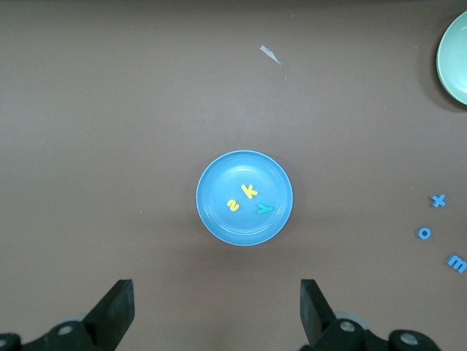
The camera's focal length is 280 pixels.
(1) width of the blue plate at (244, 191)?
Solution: 0.196m
